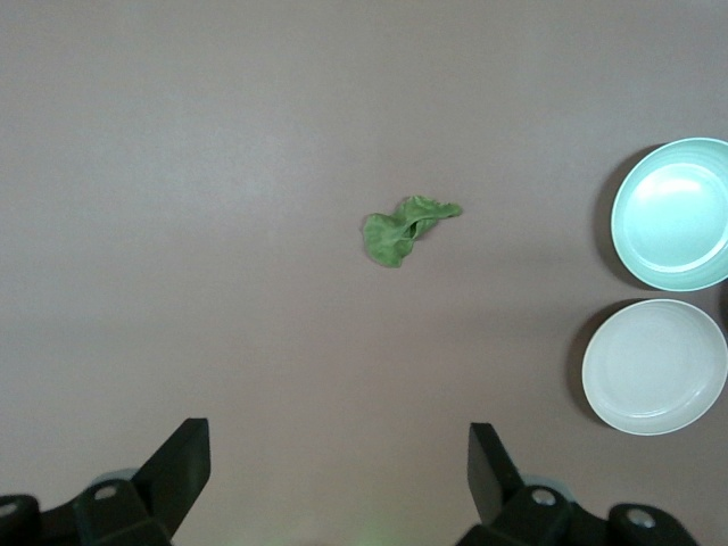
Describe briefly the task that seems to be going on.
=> Possibly picking up a leaf to put on a dish.
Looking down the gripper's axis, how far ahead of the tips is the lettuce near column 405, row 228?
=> approx. 43.4 cm
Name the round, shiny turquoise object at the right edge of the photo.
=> It is a turquoise dish, like a plate or shallow bowl.
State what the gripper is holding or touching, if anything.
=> The gripper is not holding or touching anything.
